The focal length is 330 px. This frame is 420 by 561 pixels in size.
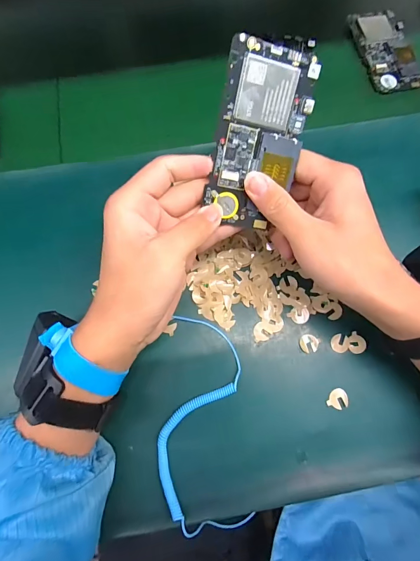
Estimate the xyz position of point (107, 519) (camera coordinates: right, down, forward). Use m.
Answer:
(-0.086, 0.200, 0.272)

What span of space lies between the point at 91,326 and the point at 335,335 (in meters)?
0.223

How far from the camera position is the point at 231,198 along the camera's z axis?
0.255 meters

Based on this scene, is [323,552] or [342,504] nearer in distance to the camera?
[323,552]

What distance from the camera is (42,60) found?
80.3 centimetres

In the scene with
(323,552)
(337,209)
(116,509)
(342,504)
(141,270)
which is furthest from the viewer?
(342,504)

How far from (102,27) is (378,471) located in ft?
3.410

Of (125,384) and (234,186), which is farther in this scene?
(125,384)

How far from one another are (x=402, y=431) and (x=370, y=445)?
0.111 ft

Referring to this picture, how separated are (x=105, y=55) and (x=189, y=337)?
34.11 inches

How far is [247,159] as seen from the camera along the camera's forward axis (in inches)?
9.73

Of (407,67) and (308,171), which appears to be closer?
(308,171)

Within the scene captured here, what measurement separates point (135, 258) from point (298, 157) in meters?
0.146

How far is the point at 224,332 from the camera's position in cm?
31.3

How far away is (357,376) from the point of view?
1.007 ft

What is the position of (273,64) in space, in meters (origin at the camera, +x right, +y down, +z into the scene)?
(0.044, -0.149, 0.225)

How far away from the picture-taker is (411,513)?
1.334 feet

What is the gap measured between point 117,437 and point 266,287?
19.4 centimetres

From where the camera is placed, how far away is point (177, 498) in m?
0.275

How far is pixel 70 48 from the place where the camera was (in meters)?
0.808

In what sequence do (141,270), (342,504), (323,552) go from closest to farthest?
(141,270) < (323,552) < (342,504)

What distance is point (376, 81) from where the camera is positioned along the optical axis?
39.7 centimetres

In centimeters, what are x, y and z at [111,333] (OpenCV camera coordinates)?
(-6.5, 3.5, 21.6)
